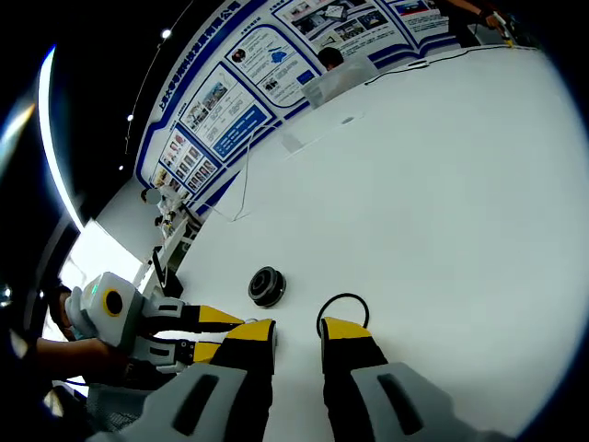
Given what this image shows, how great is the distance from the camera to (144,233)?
3231mm

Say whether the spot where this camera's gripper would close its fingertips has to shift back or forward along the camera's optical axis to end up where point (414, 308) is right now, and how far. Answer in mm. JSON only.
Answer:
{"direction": "back", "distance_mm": 22}

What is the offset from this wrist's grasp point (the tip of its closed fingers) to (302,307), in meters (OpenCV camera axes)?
(0.000, 0.011, 0.043)

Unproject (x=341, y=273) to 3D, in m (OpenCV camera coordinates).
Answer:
(0.038, 0.039, 0.165)

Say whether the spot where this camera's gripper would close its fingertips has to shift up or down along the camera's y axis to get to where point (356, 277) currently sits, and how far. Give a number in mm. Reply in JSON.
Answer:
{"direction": "up", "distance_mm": 21}

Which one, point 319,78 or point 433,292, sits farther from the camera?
point 319,78

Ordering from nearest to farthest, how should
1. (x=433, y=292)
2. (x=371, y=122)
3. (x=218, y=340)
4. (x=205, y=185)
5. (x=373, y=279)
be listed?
(x=433, y=292) → (x=373, y=279) → (x=218, y=340) → (x=371, y=122) → (x=205, y=185)

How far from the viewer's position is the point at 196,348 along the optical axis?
0.132 m

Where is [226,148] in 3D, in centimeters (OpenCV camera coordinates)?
(-104.9, -116.4, 255.5)

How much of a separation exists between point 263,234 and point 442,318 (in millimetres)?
280

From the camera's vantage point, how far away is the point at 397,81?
450 mm

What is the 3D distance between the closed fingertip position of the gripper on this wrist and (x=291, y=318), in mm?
48

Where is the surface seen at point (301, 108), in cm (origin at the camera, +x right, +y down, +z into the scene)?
(3.5, -139.9, 196.7)

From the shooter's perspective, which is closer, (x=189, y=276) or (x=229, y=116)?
(x=189, y=276)

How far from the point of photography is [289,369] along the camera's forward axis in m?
0.129

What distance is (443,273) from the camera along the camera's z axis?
0.102m

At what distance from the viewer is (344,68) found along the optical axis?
2.461 ft

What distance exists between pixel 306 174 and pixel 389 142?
17.4 centimetres

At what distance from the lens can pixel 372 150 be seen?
0.266 metres

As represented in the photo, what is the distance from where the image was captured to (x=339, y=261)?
0.176 m

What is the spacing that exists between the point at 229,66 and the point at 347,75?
174.0 centimetres

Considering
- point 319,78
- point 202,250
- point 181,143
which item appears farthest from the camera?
point 181,143

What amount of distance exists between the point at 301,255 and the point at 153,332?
201 mm

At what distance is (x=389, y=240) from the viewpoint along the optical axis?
5.98 inches

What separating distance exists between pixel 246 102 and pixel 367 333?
8.435 ft

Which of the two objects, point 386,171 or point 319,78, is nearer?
point 386,171

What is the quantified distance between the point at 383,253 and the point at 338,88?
1043mm
